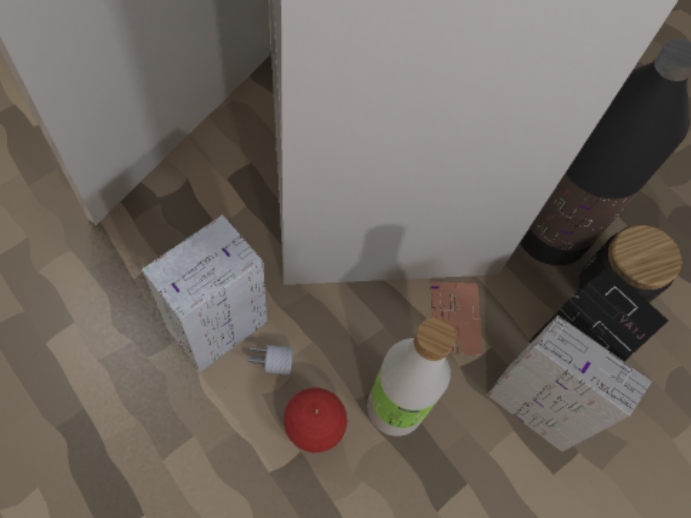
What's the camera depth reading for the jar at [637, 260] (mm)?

761 mm.

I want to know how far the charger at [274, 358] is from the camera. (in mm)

751 mm.

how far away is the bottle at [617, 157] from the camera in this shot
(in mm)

662 mm.

